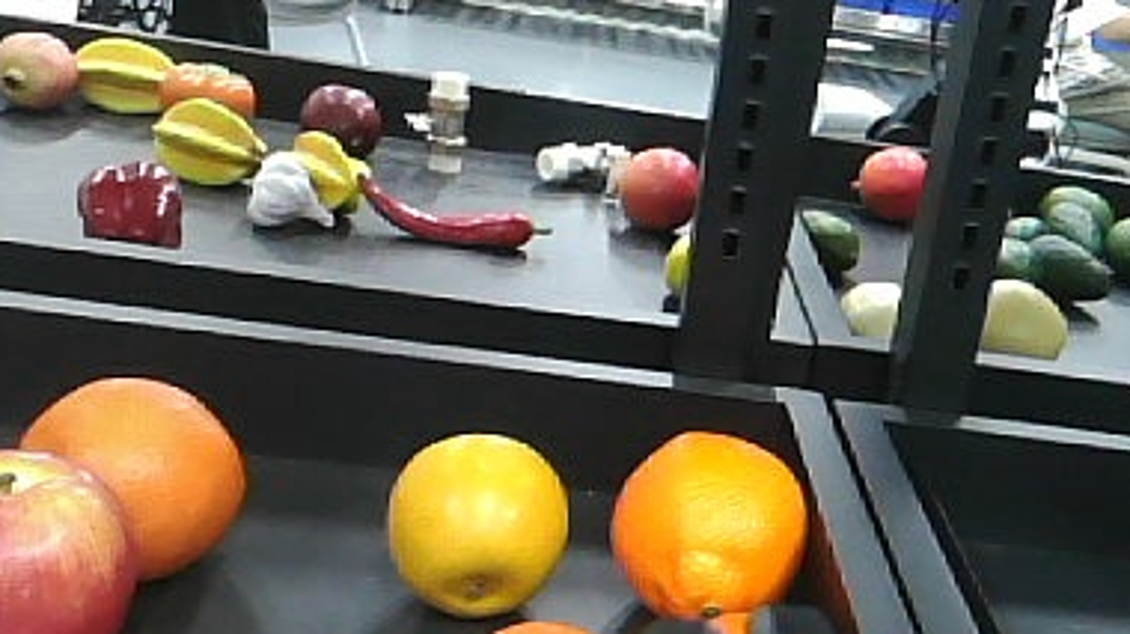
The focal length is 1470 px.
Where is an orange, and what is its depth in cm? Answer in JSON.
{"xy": [147, 436], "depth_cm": 64.4}
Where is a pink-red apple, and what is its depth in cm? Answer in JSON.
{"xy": [1, 564], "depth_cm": 53.5}
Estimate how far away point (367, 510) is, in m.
0.776
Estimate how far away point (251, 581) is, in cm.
68.8
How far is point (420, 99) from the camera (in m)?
1.538
